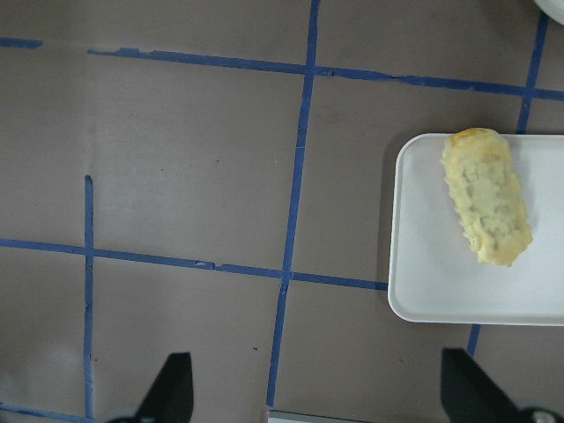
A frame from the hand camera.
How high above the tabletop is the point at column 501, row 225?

~42 mm

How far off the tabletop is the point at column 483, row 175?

~45 mm

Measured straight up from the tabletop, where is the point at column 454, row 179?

~40 mm

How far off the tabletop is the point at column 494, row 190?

~44 mm

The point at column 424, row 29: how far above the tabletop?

~0 mm

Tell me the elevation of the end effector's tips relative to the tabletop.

~322 mm

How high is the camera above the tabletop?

~468 mm

